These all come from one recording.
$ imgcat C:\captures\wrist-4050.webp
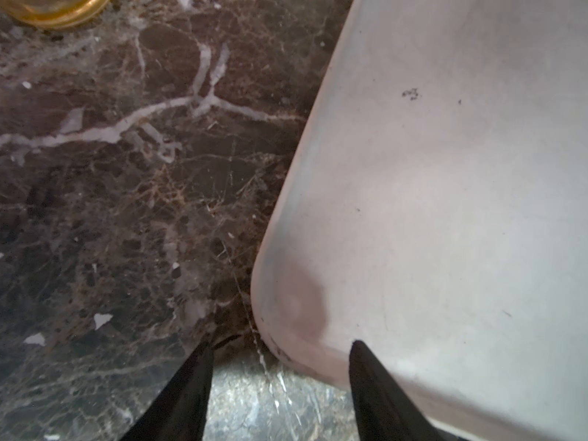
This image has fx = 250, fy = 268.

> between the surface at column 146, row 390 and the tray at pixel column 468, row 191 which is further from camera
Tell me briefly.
The tray at pixel column 468, row 191, it's more distant.
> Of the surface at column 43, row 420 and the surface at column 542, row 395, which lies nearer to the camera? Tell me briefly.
Should be the surface at column 43, row 420.
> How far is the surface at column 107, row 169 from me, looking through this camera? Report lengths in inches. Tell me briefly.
About 4.2 in.
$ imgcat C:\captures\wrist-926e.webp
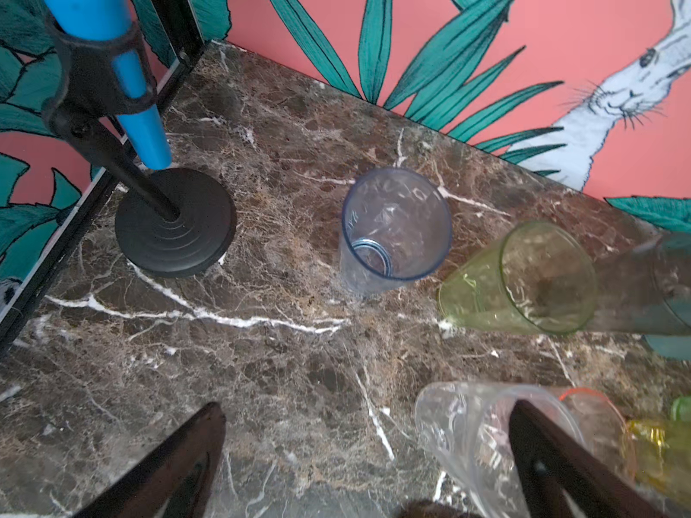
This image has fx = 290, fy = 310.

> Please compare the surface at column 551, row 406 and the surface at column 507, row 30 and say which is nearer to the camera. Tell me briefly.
I'd say the surface at column 551, row 406.
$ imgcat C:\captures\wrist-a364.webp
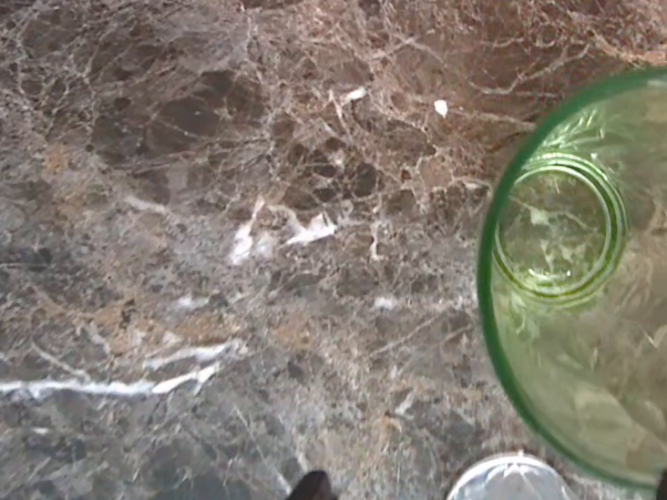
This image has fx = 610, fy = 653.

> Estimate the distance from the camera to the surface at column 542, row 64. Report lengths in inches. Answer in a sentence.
The camera is 9.7 in from the surface at column 542, row 64.
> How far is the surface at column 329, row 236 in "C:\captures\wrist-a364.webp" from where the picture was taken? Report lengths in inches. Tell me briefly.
That's 10.6 in.
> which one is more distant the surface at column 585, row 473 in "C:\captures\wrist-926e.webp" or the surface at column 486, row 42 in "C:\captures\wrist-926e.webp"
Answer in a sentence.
The farther one is the surface at column 486, row 42 in "C:\captures\wrist-926e.webp".
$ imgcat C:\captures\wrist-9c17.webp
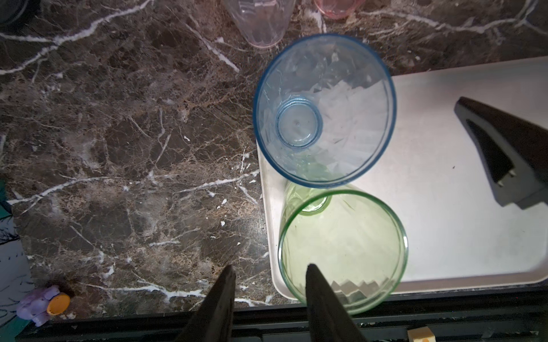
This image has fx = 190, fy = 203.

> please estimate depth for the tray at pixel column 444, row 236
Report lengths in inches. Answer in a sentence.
The tray at pixel column 444, row 236 sits about 10.4 in away.
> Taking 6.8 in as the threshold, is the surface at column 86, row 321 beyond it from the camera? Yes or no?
Yes.
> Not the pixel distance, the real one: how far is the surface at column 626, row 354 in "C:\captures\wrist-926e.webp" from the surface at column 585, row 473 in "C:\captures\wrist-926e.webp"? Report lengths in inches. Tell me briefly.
Approximately 17.0 in.
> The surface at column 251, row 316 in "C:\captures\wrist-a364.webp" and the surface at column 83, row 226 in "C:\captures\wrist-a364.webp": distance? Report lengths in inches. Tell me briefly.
The distance is about 3.0 in.
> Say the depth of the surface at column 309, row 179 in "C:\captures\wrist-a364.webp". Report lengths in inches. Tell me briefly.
It's about 10.6 in away.
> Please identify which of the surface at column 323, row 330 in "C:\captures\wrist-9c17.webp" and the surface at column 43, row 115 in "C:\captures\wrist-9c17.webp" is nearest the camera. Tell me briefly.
Pretty sure it's the surface at column 323, row 330 in "C:\captures\wrist-9c17.webp".
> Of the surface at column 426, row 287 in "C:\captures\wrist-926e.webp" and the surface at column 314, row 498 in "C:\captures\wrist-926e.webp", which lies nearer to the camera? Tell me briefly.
That would be the surface at column 314, row 498 in "C:\captures\wrist-926e.webp".
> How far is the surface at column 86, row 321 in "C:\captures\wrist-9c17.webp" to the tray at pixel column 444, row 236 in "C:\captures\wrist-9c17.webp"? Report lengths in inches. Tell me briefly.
Straight line: 22.2 in.
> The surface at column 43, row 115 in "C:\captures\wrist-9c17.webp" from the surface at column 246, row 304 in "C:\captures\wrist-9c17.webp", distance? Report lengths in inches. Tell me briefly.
About 15.2 in apart.
